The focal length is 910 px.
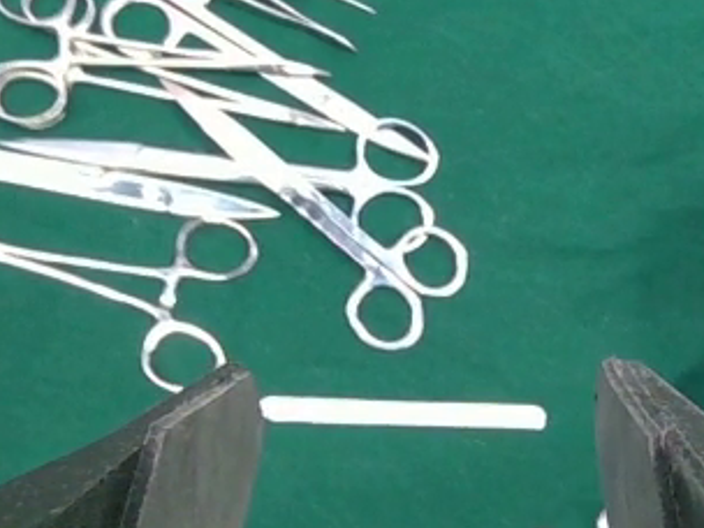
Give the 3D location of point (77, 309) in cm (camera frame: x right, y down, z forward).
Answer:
(-9.6, 1.6, 33.6)

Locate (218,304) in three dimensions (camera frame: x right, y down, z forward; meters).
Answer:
(-0.048, 0.015, 0.342)

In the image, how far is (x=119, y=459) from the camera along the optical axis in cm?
10.3

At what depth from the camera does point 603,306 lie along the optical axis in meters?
0.358

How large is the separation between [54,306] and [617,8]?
25.9 cm

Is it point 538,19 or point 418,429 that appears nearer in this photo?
point 418,429

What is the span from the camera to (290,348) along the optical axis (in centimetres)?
34.1

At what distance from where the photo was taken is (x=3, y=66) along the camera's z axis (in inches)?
13.75

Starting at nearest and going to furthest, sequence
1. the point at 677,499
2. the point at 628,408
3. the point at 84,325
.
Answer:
the point at 677,499 < the point at 628,408 < the point at 84,325

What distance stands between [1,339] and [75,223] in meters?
0.047

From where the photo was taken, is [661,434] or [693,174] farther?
[693,174]

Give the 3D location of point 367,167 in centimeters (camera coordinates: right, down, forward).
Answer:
(0.7, -3.7, 35.8)

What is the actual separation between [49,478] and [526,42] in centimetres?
32.0

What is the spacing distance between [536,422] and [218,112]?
170mm

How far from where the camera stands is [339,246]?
350 millimetres

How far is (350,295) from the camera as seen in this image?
34.8cm

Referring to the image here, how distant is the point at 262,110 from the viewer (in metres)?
0.357

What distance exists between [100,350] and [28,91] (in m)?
0.100

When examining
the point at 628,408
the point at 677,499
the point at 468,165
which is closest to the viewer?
the point at 677,499

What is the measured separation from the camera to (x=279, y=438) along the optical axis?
0.334 m

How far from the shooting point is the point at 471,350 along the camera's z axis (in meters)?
0.348

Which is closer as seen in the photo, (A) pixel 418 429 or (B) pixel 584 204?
(A) pixel 418 429

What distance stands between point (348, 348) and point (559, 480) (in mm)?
95
